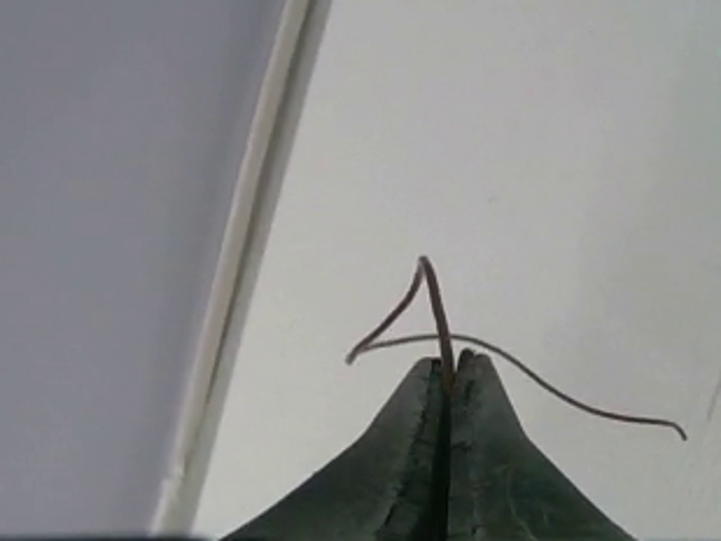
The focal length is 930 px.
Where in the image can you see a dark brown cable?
(540,378)

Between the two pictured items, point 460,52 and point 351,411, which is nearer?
point 460,52

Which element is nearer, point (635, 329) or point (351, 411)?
point (635, 329)

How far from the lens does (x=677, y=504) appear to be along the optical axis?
33.5cm

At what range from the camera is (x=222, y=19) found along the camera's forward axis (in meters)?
0.490

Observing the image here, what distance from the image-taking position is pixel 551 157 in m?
0.373

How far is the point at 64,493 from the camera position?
22.19 inches

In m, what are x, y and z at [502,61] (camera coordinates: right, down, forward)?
(0.061, -0.089, 0.390)

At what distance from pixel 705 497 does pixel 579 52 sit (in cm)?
17.9

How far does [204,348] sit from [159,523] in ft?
0.425

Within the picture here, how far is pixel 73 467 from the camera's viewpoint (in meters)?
0.560

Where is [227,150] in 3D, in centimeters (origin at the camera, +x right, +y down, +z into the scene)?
(-7.3, -6.7, 53.1)

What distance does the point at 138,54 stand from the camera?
0.467 m

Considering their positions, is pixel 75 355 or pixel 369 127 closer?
pixel 369 127

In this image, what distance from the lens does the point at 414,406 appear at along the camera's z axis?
0.119 m

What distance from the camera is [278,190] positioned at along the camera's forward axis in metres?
0.509

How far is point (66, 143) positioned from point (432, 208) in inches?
7.12

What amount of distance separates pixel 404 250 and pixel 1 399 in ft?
0.755
